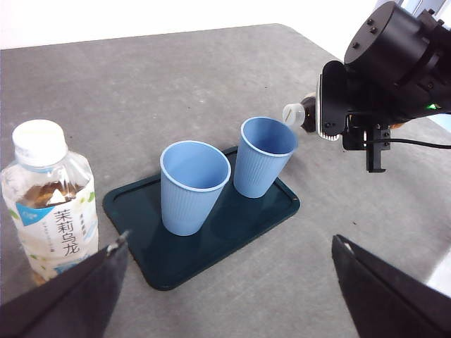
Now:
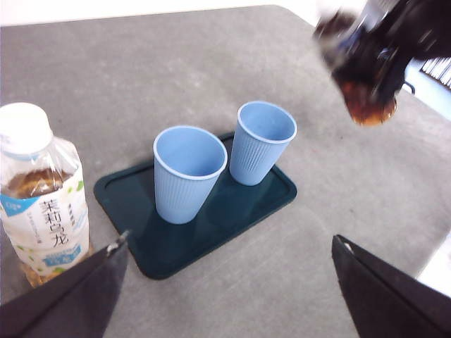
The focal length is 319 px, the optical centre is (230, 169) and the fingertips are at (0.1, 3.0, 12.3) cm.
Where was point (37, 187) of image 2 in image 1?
[52, 198]
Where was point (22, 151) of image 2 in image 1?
[39, 163]
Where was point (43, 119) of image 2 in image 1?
[59, 134]
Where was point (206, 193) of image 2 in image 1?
[211, 205]
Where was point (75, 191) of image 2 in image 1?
[87, 202]
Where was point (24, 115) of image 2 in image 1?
[42, 130]
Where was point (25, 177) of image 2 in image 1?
[41, 189]
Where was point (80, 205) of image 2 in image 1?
[91, 216]
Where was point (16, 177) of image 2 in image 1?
[33, 189]
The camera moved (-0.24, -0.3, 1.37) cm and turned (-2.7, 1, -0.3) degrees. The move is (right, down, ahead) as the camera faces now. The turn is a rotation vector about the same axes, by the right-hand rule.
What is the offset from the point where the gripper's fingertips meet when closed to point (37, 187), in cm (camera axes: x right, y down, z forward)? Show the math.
Match in image 1: (52, 198)
Lens distortion: small
With the camera's turn undone = (52, 198) rotated by (2.7, -1, 0.3) degrees = (45, 182)
Shift in x = 45 − 37 = 8 px, too small to triangulate
Estimated depth ≈ 21.4 cm
Right of the camera = (x − centre x) × depth / focal length = (37 − 230) × 21.4 / 319 = -12.9 cm
Down from the camera = (y − centre y) × depth / focal length = (187 − 169) × 21.4 / 319 = 1.2 cm
From the fingertips = (right, down, depth) − fingertips = (-12.9, 1.2, 21.4) − (0.1, 3.0, 12.3) = (-13.0, -1.8, 9.1) cm
Is that point where the fingertips would close? no
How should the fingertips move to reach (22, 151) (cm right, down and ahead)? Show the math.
Match in image 1: (39, 163)
Lens distortion: small
With the camera's turn undone = (39, 163) rotated by (2.7, -1, 0.3) degrees = (31, 147)
Shift in x = 31 − 22 = 9 px, too small to triangulate
Estimated depth ≈ 20.1 cm
Right of the camera = (x − centre x) × depth / focal length = (22 − 230) × 20.1 / 319 = -13.1 cm
Down from the camera = (y − centre y) × depth / focal length = (151 − 169) × 20.1 / 319 = -1.1 cm
From the fingertips = (right, down, depth) − fingertips = (-13.1, -1.1, 20.1) − (0.1, 3.0, 12.3) = (-13.2, -4.1, 7.8) cm
Is that point where the fingertips would close? no
